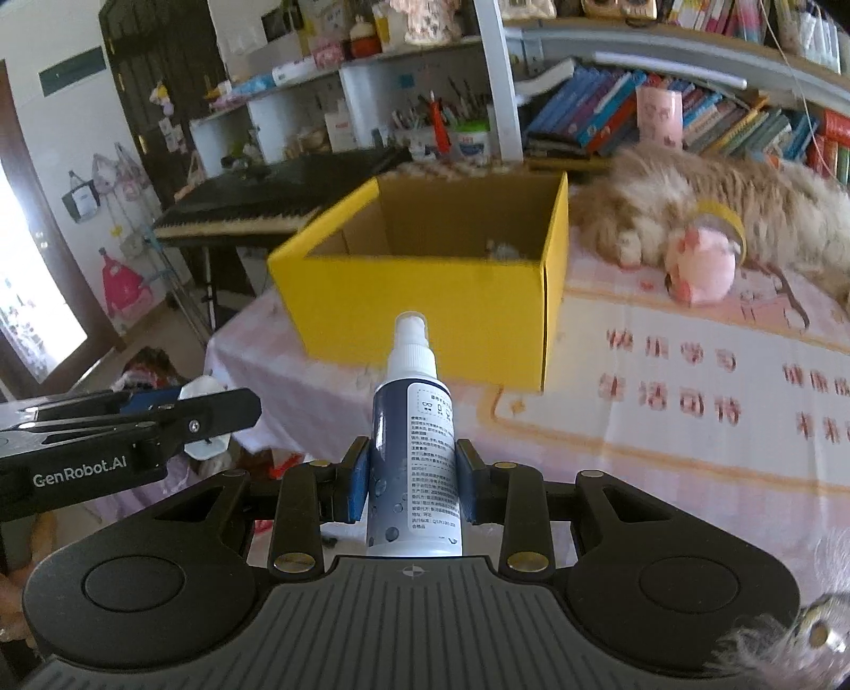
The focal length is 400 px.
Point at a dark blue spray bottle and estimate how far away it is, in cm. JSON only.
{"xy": [412, 436], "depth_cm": 12.2}
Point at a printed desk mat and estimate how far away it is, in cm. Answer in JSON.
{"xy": [691, 382], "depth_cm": 28.0}
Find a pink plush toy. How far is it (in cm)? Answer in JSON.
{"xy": [702, 266], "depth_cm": 32.1}
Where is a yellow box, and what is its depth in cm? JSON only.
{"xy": [441, 287], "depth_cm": 27.5}
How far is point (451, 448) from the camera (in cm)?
12.5
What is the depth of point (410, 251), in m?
0.519
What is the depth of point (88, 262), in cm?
178.8
